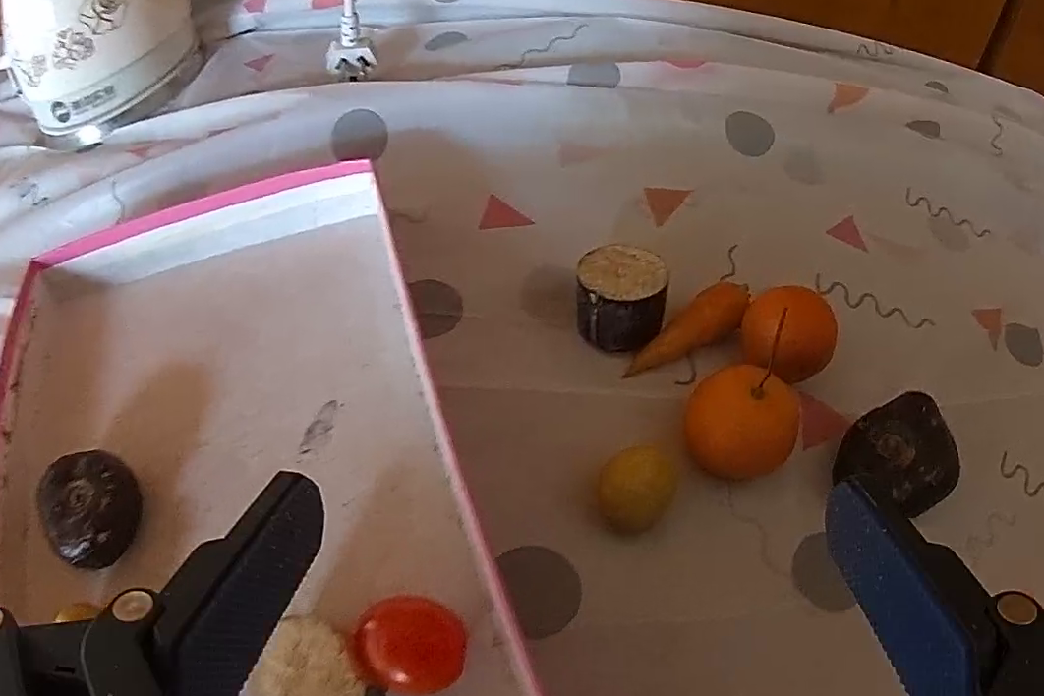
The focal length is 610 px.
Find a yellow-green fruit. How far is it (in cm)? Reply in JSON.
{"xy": [635, 490], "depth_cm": 18.2}
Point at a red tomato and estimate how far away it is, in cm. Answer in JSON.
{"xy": [411, 640], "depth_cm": 13.7}
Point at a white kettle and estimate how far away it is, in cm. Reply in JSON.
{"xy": [94, 1], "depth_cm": 25.9}
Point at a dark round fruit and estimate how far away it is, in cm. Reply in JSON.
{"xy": [88, 494], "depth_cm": 14.7}
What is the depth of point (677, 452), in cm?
21.3
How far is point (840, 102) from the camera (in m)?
0.34
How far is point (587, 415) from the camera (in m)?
0.22
